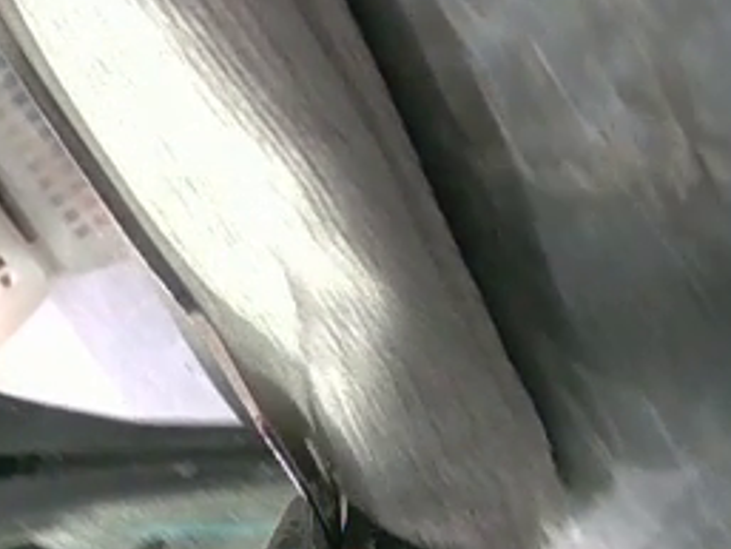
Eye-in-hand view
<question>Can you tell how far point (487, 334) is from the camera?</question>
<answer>11.7 centimetres</answer>
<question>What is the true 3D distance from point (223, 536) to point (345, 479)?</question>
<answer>4.6 centimetres</answer>
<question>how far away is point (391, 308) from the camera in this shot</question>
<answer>10.8 centimetres</answer>
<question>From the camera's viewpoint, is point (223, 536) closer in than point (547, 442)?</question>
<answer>no</answer>
